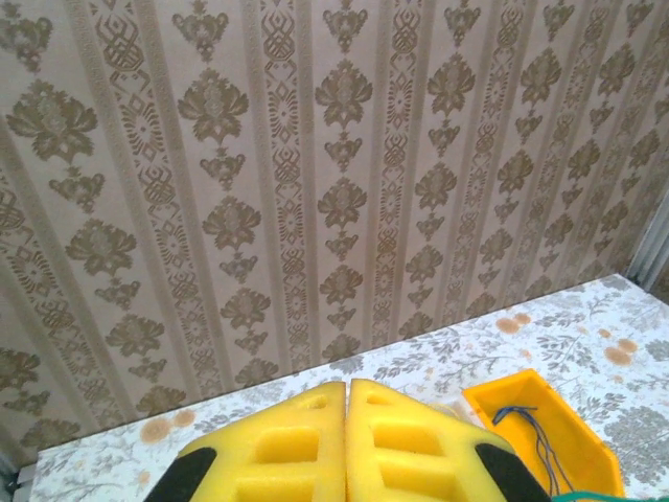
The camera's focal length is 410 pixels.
Quick one: how much further out is the spot at pixel (x=566, y=360) than the patterned wallpaper at (x=315, y=157)? Roughly is fine. Answer in a sentence. The camera's distance to the spot at pixel (x=566, y=360) is greater than its distance to the patterned wallpaper at (x=315, y=157) by 0.21 metres.
Checking: how far is the spot at pixel (x=624, y=207) from the patterned wallpaper at (x=315, y=157)? Roughly is fine. Answer in a sentence. The real-world distance between the spot at pixel (x=624, y=207) and the patterned wallpaper at (x=315, y=157) is approximately 0.65 metres.
Please tell me the depth of the spot at pixel (x=138, y=75) as seen from the camera. Roughly is fine. Answer in a sentence. The spot at pixel (x=138, y=75) appears at a camera distance of 0.37 metres.
